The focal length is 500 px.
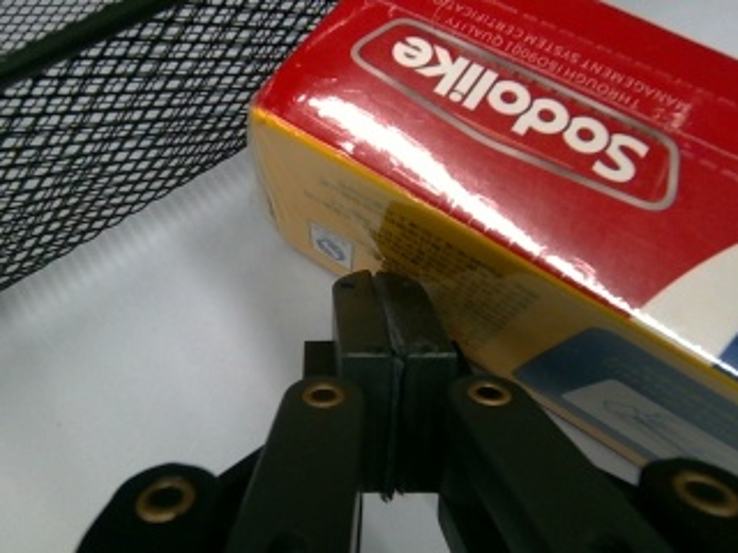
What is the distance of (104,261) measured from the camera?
4.91 inches

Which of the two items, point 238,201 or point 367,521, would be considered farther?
point 238,201

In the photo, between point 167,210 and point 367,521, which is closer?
point 367,521

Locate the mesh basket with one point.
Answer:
(14, 150)

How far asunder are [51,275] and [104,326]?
2.1cm

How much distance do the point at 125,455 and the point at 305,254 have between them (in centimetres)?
6.3

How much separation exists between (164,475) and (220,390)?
0.061 m

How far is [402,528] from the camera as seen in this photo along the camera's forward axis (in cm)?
10.8

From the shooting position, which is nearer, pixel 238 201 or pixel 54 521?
pixel 54 521

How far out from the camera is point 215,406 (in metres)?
0.115

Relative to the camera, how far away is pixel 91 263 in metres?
0.124

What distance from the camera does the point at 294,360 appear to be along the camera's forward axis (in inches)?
4.71

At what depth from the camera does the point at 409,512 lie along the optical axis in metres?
0.109

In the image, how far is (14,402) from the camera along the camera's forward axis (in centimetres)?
11.2

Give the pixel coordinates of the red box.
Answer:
(559,173)

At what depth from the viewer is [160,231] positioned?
0.422ft

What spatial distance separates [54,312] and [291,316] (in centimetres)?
6.0

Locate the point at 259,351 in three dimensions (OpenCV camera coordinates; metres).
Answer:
(-0.027, 0.018, 0.120)

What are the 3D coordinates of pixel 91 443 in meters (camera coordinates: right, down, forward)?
(-0.064, 0.038, 0.110)
